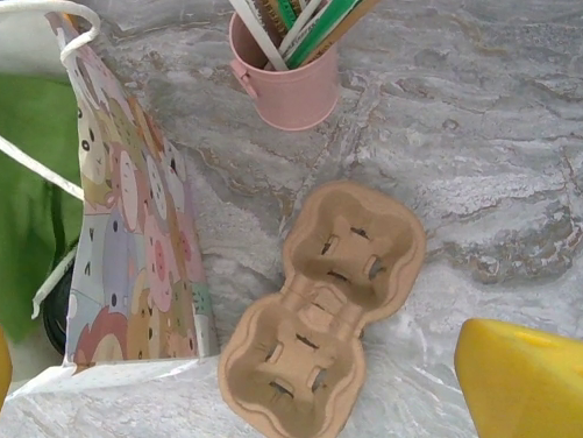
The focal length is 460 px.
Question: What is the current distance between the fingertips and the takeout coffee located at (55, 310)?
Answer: about 28.4 cm

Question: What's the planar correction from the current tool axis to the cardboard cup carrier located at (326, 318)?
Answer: 7.7 cm to the right, 18.6 cm down

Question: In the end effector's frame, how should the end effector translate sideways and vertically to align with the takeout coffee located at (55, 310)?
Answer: 12.9 cm to the left, 16.4 cm down

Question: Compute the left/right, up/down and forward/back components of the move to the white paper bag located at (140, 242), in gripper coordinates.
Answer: 5.2 cm to the left, 7.8 cm down, 15.3 cm forward

